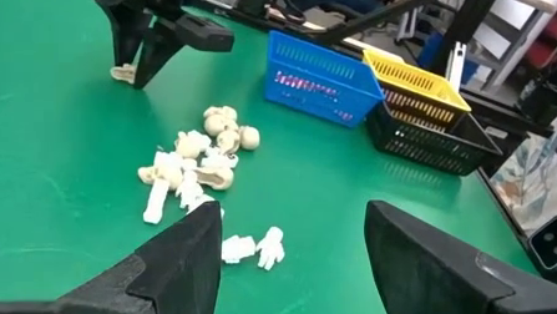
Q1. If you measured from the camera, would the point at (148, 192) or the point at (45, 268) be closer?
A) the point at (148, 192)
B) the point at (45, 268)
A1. B

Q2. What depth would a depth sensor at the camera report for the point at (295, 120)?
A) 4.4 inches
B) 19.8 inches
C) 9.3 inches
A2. B

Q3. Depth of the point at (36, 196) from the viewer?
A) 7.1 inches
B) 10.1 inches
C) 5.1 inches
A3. B

